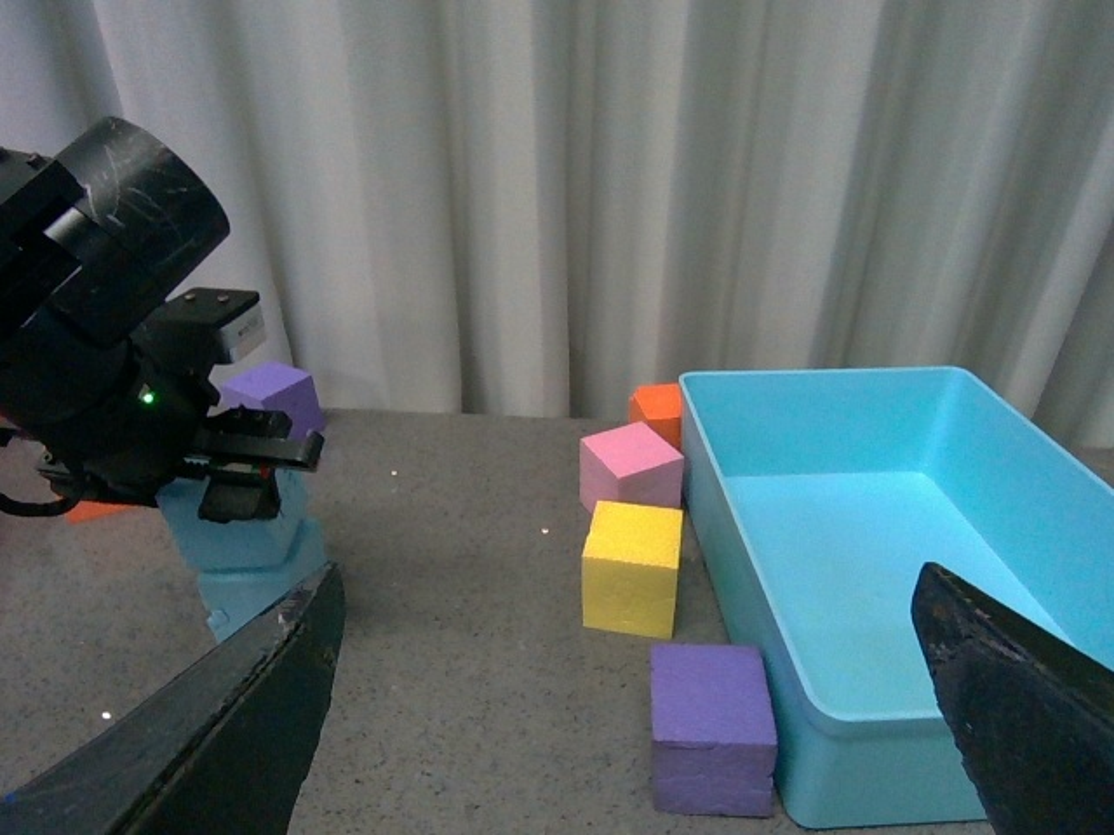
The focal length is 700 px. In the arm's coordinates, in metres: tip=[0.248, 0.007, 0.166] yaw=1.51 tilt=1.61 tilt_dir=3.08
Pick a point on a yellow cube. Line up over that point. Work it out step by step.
Yellow cube: at (632, 548)
Going straight down, the gripper lands: below the image
Offset right in the image ≈ 0.032 m
Offset up in the image ≈ 0.271 m
Image right, in the arm's axes = (cos(yaw), sin(yaw)) = (cos(1.51), sin(1.51)) = (0.061, 0.998)
Image up, in the arm's axes = (-sin(yaw), cos(yaw)) = (-0.998, 0.061)
Move = offset right · image right + offset up · image up = 0.032 · (0.061, 0.998) + 0.271 · (-0.998, 0.061) = (-0.269, 0.048) m
Target = tip + move = (0.248, 0.007) + (-0.269, 0.048) = (-0.021, 0.055) m
Length of the move = √((-0.269)² + 0.048²) = 0.273 m
Lined up before moving (within 0.02 m)? 0.273 ≥ 0.02, so no
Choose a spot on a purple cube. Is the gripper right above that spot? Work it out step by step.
Purple cube: at (709, 694)
Going straight down, the gripper lands: below the image
Offset right in the image ≈ 0.060 m
Offset up in the image ≈ 0.164 m
Image right, in the arm's axes = (cos(yaw), sin(yaw)) = (cos(1.51), sin(1.51)) = (0.061, 0.998)
Image up, in the arm's axes = (-sin(yaw), cos(yaw)) = (-0.998, 0.061)
Move = offset right · image right + offset up · image up = 0.060 · (0.061, 0.998) + 0.164 · (-0.998, 0.061) = (-0.160, 0.070) m
Target = tip + move = (0.248, 0.007) + (-0.160, 0.070) = (0.088, 0.077) m
Length of the move = √((-0.160)² + 0.070²) = 0.175 m
Lined up (within 0.02 m)? 0.175 ≥ 0.02, so no
